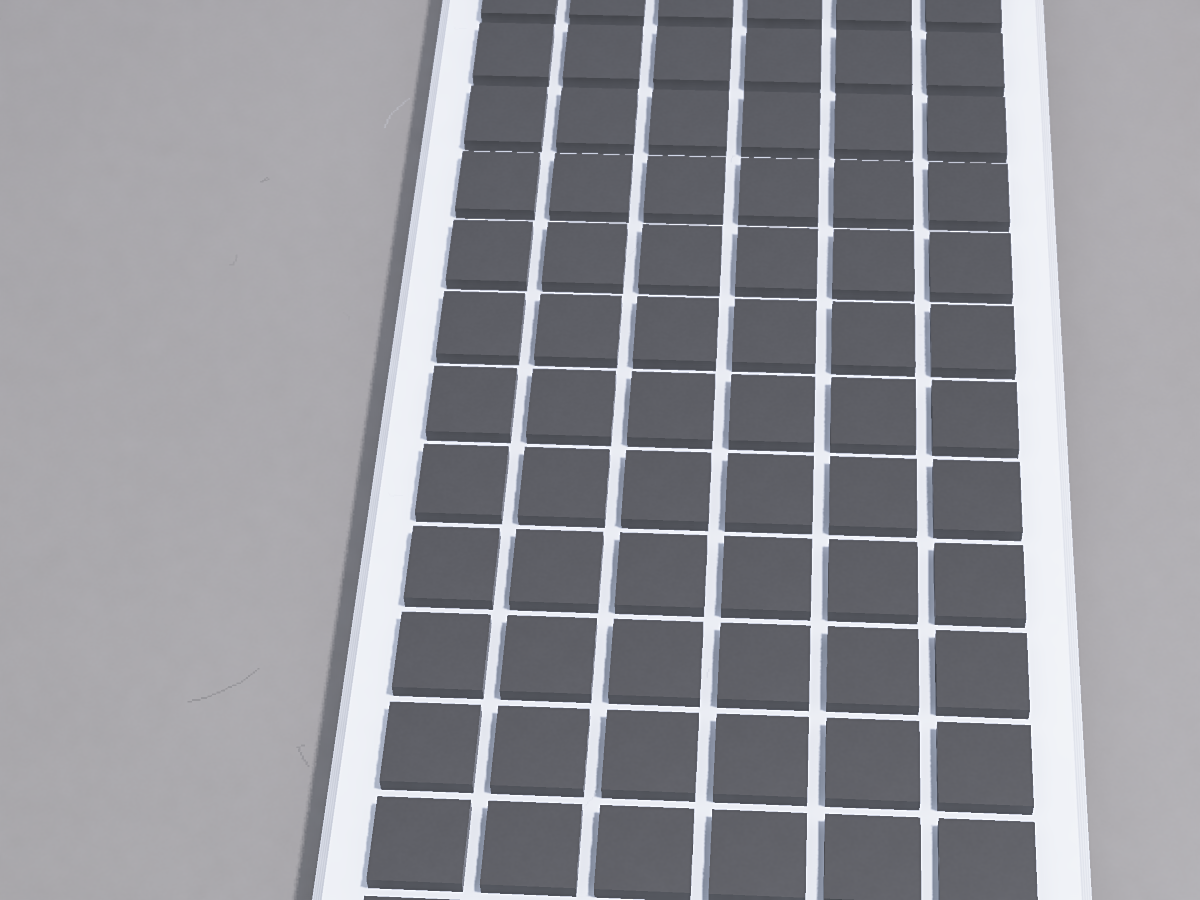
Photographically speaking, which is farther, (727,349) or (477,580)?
(727,349)

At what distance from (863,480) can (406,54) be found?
16.3 cm

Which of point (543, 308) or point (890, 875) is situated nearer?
point (890, 875)

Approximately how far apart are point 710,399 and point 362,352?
77 millimetres

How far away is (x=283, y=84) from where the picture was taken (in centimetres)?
58.3

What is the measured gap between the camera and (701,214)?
1.747ft

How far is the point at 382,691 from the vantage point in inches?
18.48

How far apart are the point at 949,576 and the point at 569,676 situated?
2.79 inches

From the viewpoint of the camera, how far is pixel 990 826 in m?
0.445

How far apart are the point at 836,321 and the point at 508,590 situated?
0.283ft

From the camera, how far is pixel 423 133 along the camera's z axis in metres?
0.556

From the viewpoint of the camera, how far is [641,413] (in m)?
0.502

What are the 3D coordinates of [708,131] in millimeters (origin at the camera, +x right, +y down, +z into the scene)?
(22, -65, 546)

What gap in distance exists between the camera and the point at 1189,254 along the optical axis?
1.785ft

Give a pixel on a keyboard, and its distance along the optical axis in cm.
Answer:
[721,469], 49.7 cm

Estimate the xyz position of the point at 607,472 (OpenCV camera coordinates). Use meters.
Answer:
(0.001, 0.004, 0.494)

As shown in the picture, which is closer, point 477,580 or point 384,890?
point 384,890

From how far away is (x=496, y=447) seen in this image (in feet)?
1.634
